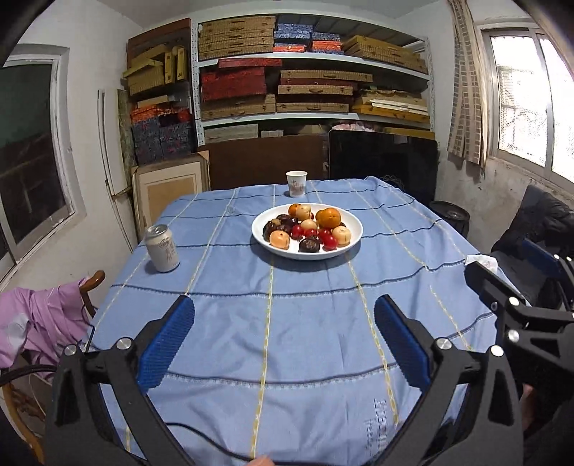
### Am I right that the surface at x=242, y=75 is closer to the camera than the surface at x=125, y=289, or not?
No.

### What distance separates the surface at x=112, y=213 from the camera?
It's roughly 1229 mm from the lens.

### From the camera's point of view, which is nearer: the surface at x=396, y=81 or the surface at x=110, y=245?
The surface at x=110, y=245 is nearer.

